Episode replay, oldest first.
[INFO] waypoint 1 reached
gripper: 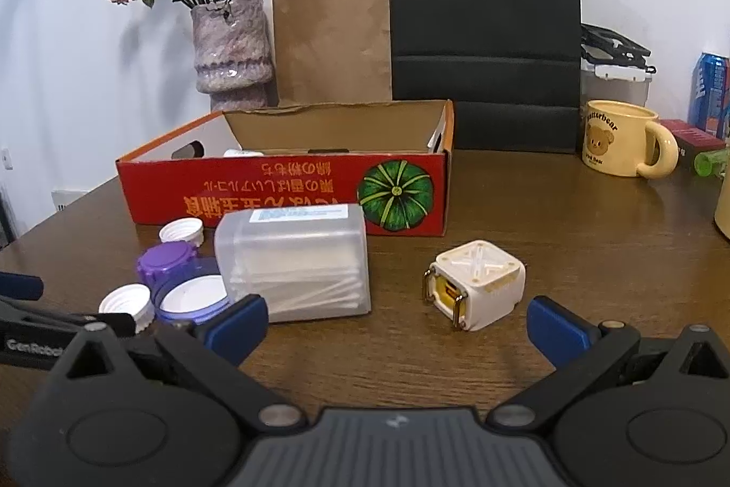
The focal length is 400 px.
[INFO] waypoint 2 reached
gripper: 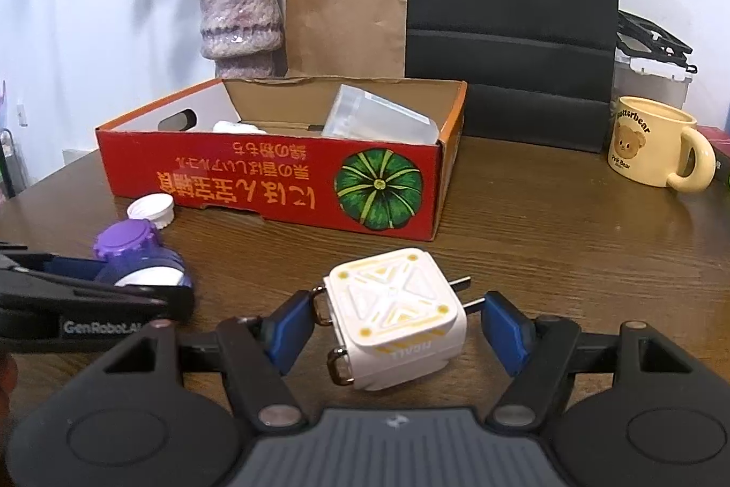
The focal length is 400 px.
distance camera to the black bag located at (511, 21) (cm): 41.9
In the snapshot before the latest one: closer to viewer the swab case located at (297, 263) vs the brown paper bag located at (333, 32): swab case
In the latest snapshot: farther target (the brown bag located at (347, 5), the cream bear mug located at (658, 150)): brown bag
